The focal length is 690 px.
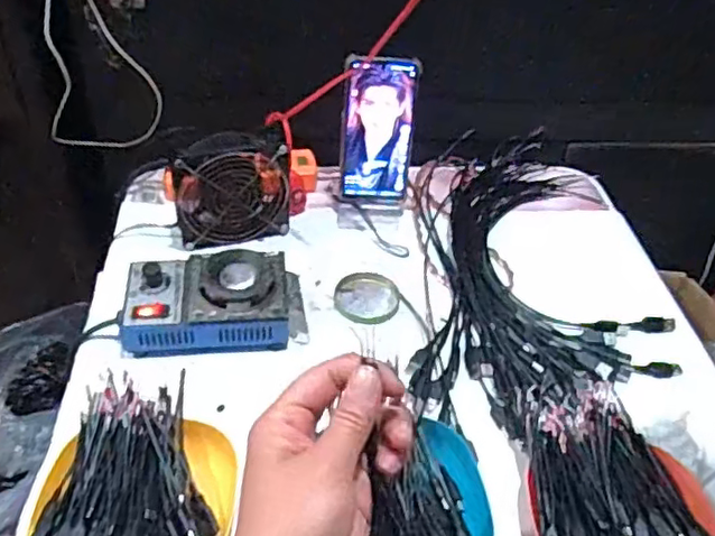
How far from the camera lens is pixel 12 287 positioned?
93.4cm

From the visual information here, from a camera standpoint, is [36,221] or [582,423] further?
[36,221]

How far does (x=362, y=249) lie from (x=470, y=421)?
0.240 m

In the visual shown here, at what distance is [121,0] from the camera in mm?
723

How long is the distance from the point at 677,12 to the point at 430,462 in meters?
0.607

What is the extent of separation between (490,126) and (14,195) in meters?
0.613

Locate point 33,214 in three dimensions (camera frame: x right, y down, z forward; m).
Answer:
(-0.424, -0.070, 0.904)

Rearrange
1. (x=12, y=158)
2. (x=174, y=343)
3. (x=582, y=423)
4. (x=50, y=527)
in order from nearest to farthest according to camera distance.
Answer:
(x=50, y=527)
(x=582, y=423)
(x=174, y=343)
(x=12, y=158)

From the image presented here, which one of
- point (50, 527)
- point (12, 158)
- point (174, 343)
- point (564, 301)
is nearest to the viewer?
point (50, 527)

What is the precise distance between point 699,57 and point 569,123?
0.536 ft

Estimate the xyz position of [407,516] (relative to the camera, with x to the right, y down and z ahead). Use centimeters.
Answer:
(3.6, 17.8, 49.7)

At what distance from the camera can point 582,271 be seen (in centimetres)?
75.0

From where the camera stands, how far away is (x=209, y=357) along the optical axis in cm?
62.7

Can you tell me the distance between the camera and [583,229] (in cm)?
80.9

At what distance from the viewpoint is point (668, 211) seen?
94.0cm

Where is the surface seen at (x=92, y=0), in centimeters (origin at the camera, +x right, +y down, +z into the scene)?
(-27.4, -27.7, 71.6)

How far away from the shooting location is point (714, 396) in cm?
63.2

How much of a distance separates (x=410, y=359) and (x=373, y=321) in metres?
0.062

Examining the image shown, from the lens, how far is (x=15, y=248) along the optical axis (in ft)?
2.994

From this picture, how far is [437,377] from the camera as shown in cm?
62.1

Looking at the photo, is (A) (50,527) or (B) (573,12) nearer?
(A) (50,527)

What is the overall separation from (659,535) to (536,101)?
0.539 m

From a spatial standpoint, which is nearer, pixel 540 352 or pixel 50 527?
pixel 50 527
